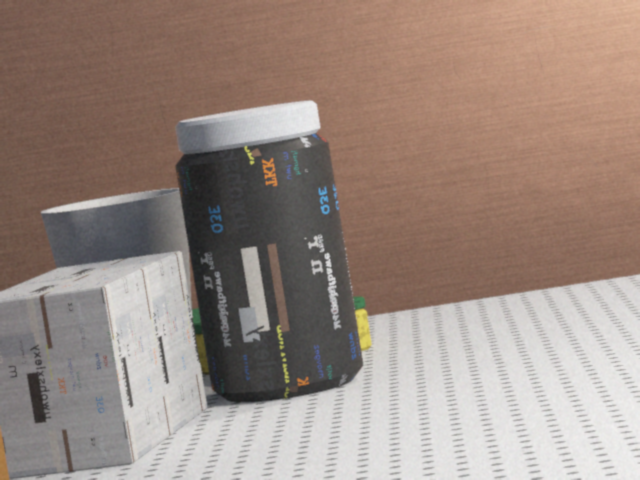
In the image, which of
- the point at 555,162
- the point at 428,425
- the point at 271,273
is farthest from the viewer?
the point at 555,162

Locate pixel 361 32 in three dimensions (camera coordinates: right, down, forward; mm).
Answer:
(29, -143, 1667)

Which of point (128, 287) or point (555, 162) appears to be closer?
point (128, 287)

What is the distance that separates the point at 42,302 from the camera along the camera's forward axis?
100.8cm

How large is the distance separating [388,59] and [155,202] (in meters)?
0.518

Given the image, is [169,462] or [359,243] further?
[359,243]

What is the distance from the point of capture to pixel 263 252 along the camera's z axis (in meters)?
1.112

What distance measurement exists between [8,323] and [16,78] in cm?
68.5

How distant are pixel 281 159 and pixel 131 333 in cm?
12.7

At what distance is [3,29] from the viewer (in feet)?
5.491

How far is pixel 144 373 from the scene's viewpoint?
3.416ft

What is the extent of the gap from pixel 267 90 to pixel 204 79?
0.044m

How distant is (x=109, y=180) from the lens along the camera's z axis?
1681 mm

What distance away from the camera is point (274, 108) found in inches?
43.89

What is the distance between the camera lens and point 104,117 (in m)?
1.677

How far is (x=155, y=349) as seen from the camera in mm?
1062

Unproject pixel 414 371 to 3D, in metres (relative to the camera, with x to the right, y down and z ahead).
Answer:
(0.045, 0.062, 1.146)
